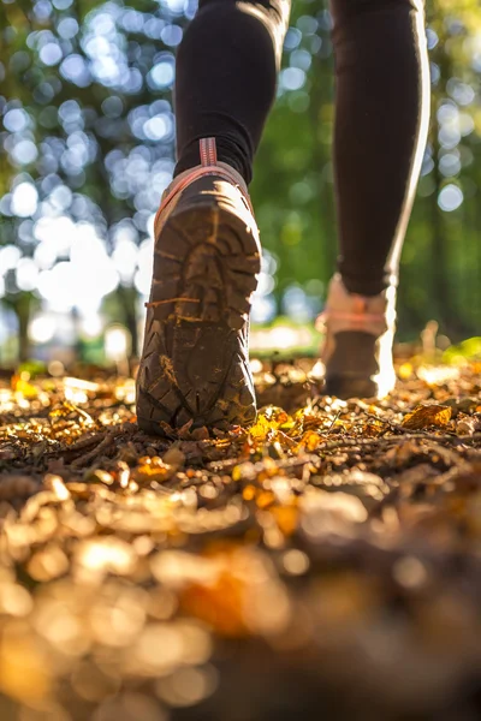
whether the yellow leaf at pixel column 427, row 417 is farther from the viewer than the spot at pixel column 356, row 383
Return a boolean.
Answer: False
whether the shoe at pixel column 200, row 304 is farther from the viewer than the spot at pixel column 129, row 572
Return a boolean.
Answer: True
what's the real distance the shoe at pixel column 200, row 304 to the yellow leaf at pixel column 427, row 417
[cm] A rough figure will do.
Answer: 26cm
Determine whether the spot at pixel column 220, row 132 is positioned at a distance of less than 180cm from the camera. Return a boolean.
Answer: True
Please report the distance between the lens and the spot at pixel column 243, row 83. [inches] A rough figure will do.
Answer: 42in
